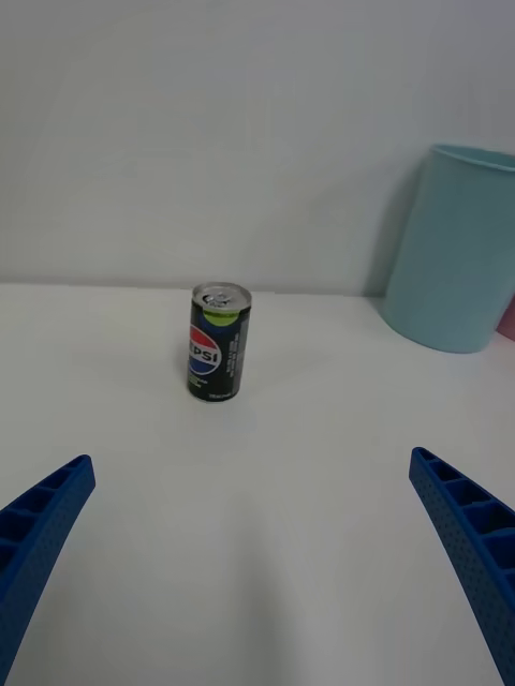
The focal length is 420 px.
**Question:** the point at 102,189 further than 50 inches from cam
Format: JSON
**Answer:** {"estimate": false}

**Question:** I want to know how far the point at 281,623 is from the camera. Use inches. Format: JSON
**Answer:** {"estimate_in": 8.7}

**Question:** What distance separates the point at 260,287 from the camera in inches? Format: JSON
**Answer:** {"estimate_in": 24.1}

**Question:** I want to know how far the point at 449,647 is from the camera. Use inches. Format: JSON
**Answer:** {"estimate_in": 8.7}

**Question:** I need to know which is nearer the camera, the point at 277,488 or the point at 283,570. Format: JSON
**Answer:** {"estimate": "point at 283,570"}

